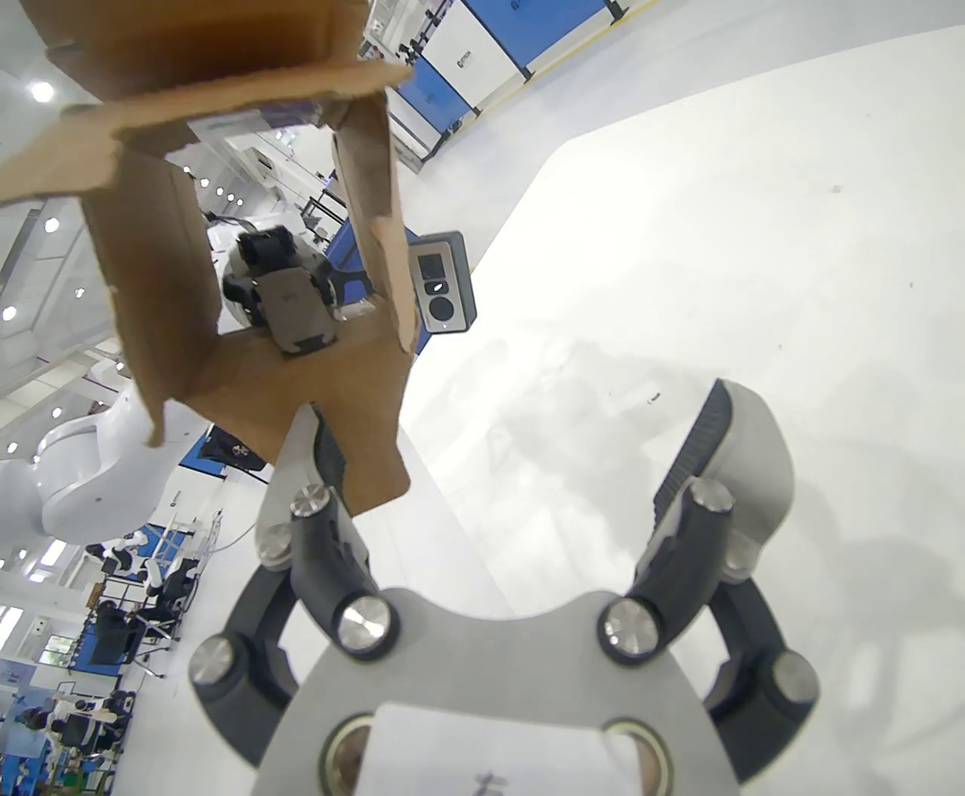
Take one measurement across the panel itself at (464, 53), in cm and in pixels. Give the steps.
Actual size ≈ 86.0 cm
Endpoints: (440, 25), (495, 89)
Size in the image = √((495 - 440)² + (89 - 25)²) = 84 px
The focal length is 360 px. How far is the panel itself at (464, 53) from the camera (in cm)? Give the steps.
Distance from the camera = focal length · actual size / size in the image = 360 · 86.0 / 84 = 368.6 cm
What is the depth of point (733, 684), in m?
0.063
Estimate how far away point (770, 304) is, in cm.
25.8
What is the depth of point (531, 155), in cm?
252.5
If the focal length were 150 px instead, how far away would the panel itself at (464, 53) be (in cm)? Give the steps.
Distance from the camera = focal length · actual size / size in the image = 150 · 86.0 / 84 = 153.6 cm
